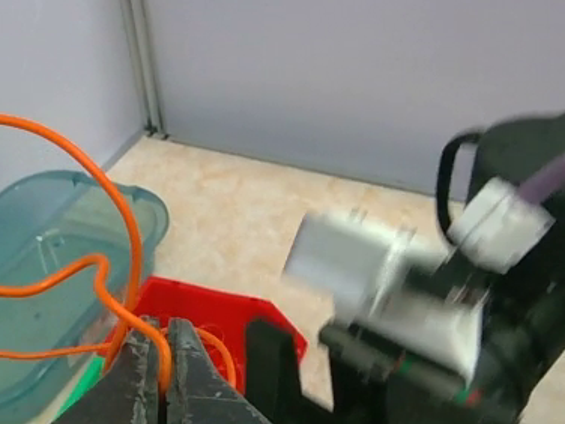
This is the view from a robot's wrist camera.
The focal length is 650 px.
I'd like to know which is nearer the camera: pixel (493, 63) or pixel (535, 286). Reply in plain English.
It looks like pixel (535, 286) is nearer.
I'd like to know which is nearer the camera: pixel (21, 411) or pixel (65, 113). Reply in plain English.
It looks like pixel (21, 411) is nearer.
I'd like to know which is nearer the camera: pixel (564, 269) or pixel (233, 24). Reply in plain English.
It looks like pixel (564, 269) is nearer.
